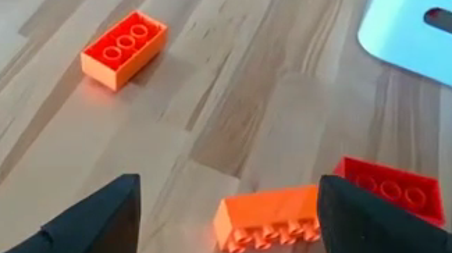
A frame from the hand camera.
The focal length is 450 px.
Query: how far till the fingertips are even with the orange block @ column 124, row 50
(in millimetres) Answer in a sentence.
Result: Along the gripper's pointing direction, the orange block @ column 124, row 50 lies ahead of the fingertips by 232 mm.
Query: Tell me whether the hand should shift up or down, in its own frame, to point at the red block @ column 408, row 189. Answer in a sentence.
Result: To aim directly at the red block @ column 408, row 189, the end effector must shift, in its own frame, down.
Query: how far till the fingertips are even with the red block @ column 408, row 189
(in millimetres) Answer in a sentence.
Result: Along the gripper's pointing direction, the red block @ column 408, row 189 lies ahead of the fingertips by 157 mm.
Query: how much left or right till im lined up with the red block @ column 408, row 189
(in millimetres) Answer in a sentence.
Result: To be in line with the red block @ column 408, row 189, the fingertips should slide 124 mm right.
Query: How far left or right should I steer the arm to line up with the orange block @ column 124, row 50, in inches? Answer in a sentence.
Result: The side offset from the fingertips to the orange block @ column 124, row 50 works out to 2.5 in left.
